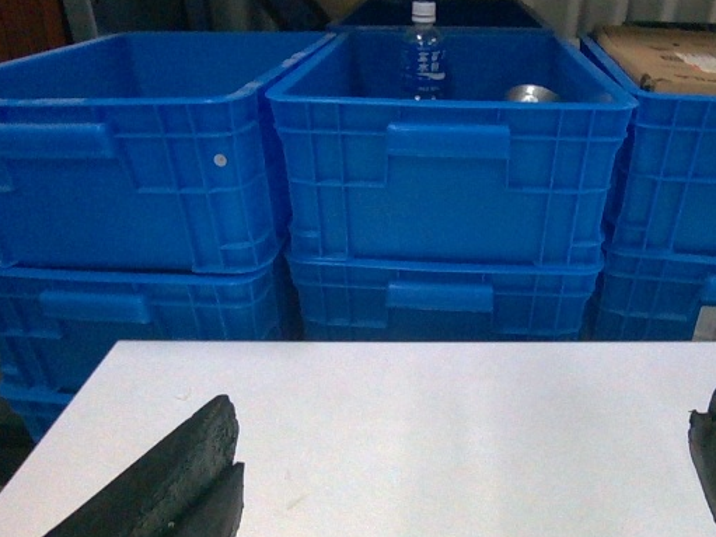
| the blue box at (471,177) fingertip range | 16.3 inches |
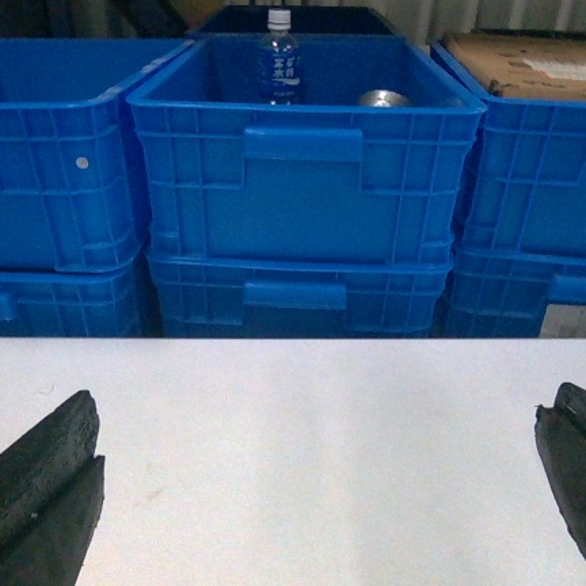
| the blue box at (324,179) fingertip range | 16.3 inches |
